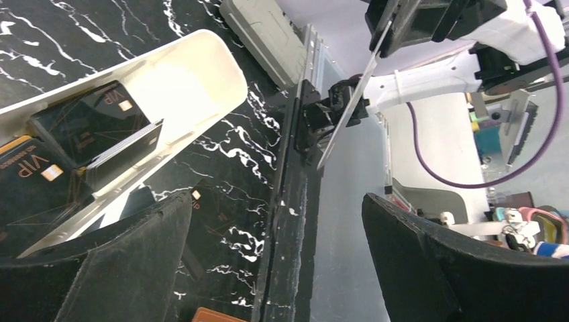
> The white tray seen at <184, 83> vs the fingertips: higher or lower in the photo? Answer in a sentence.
In the photo, the white tray seen at <184, 83> appears higher than the fingertips.
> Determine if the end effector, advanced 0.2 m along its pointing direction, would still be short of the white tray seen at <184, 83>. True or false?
True
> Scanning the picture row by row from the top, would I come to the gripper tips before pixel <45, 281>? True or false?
True.
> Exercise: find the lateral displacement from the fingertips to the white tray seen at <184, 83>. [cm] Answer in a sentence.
Relative to the jaws, the side-to-side position of the white tray seen at <184, 83> is 13.5 cm left.
